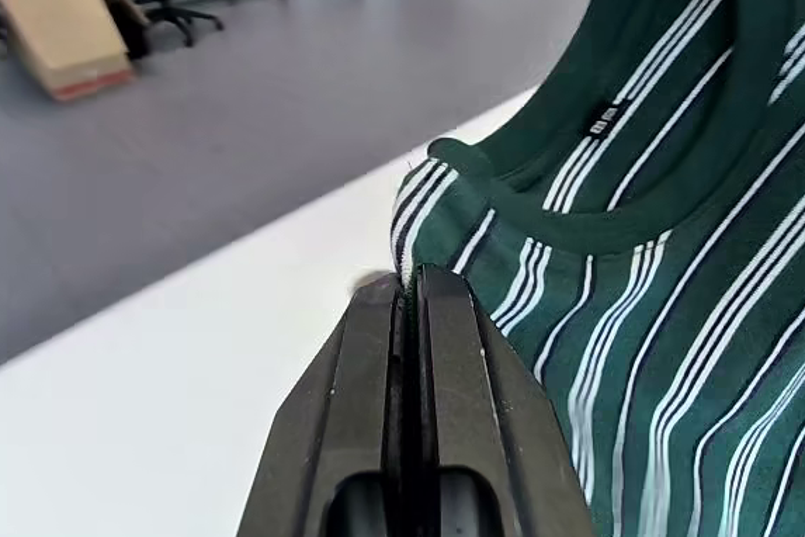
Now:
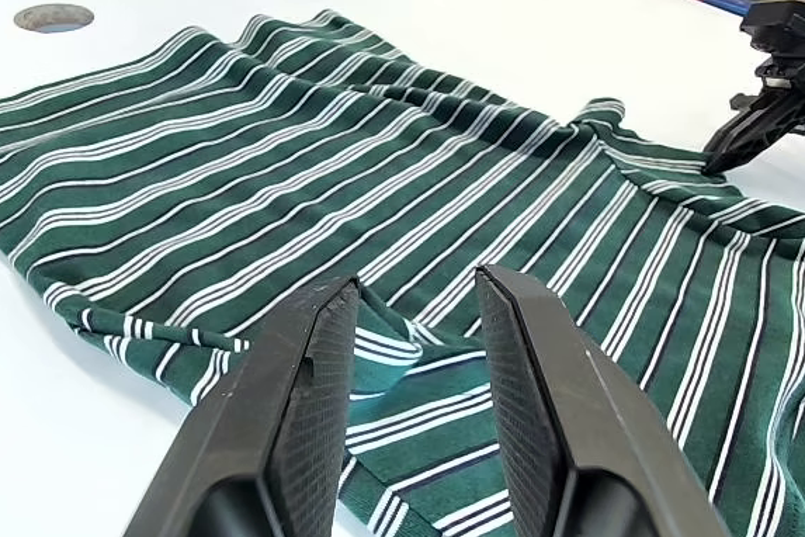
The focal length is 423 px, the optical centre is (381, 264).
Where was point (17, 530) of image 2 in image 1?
out of view
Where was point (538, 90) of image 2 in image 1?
out of view
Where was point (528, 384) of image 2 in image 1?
on the gripper
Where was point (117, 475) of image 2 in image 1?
out of view
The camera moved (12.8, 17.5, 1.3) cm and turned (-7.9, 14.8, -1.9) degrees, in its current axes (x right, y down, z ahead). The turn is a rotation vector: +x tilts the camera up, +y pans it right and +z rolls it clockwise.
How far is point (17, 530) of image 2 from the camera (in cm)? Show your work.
Same point in image 1: out of view, so can't triangulate
Estimated depth ≈ 14.3 cm
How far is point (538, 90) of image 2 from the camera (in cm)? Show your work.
Same point in image 1: out of view, so can't triangulate
Estimated depth ≈ 42.7 cm
